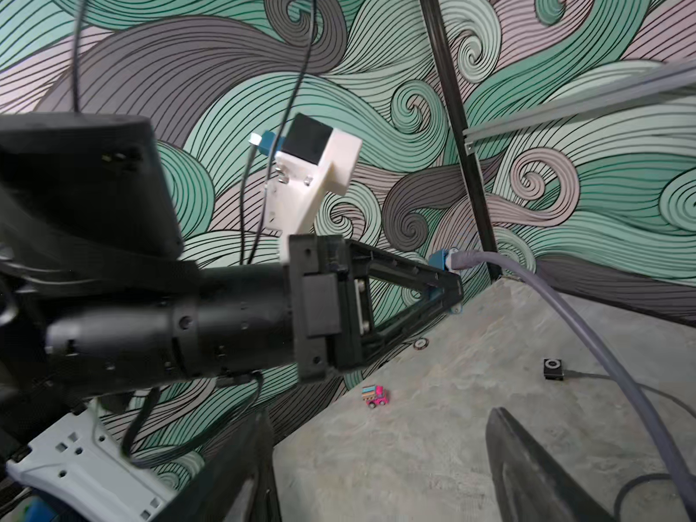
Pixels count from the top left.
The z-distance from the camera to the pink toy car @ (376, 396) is 618 mm.
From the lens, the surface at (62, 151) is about 108 mm away.
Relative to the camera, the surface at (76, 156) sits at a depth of 110 mm.
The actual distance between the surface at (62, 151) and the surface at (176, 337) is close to 78 mm.
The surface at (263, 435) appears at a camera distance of 96 mm.
